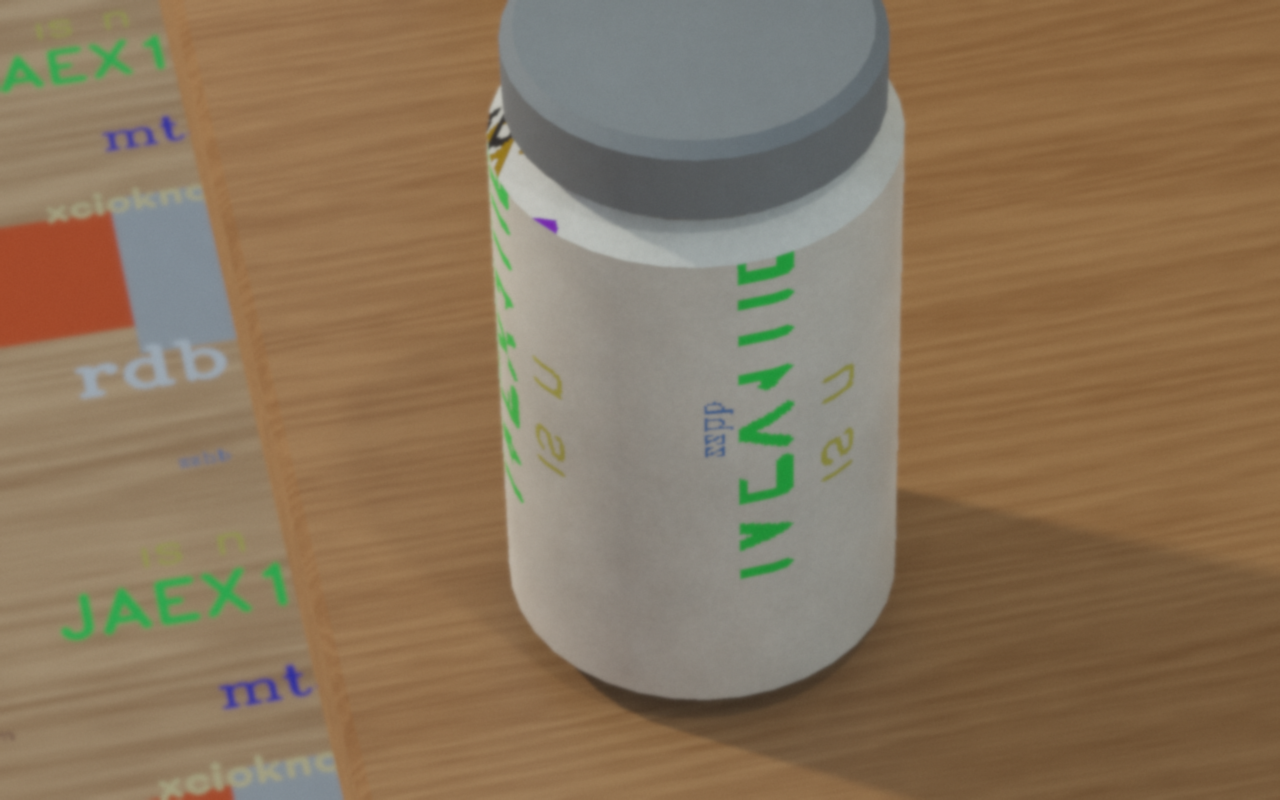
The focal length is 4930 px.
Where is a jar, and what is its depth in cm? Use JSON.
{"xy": [698, 332], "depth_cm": 71.0}
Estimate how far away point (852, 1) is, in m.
0.713
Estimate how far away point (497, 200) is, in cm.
72.1
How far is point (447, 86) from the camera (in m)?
0.882
